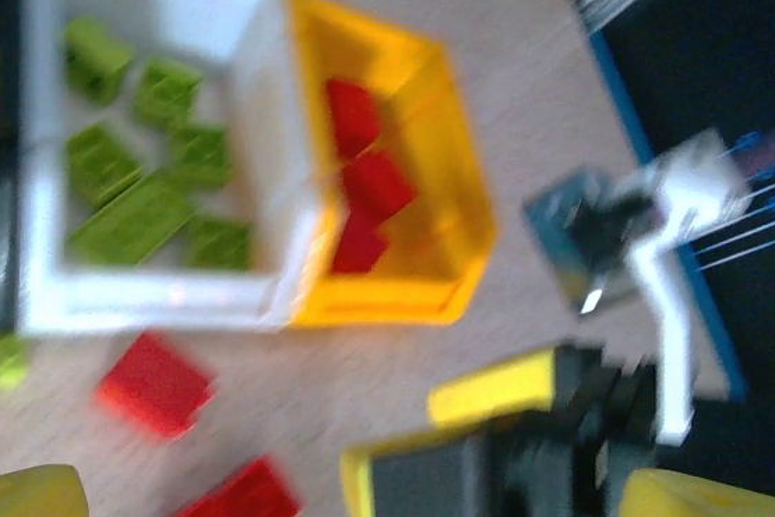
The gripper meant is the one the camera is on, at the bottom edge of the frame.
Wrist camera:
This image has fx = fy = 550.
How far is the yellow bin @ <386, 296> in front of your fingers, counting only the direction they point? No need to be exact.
Roughly 8in.
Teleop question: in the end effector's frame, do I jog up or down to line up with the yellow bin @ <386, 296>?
Down.
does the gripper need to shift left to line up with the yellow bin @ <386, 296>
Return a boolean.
False
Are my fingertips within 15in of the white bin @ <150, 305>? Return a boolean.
True
